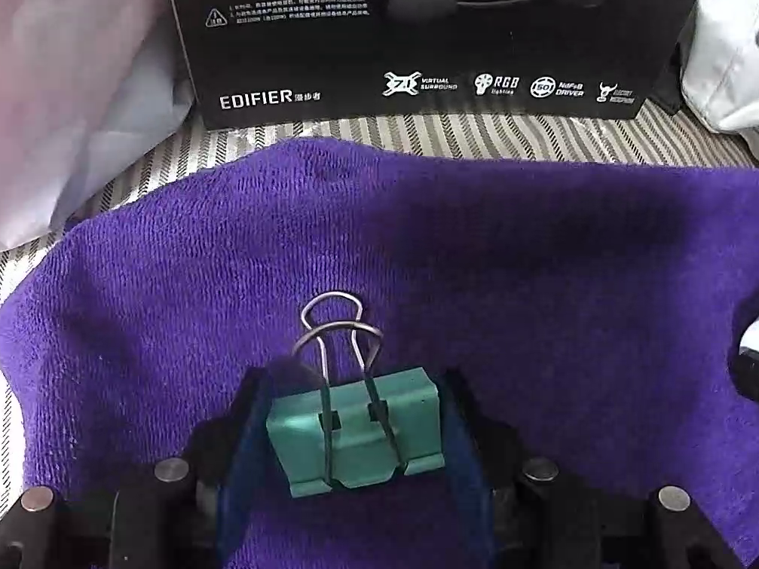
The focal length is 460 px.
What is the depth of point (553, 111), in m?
0.190
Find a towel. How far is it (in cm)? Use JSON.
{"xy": [589, 299], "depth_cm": 13.9}
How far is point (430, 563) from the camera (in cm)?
10.3
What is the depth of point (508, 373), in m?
0.128
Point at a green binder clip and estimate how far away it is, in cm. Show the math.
Position in the image: (367, 432)
Edges: (274, 401), (427, 376)
Size in pixels = sqrt((427 - 274)^2 + (401 - 376)^2) = 155 px
Physical size ≈ 3.8 cm
Depth = focal length * physical size / size in pixels = 460 * 3.8 / 155 = 11.3 cm
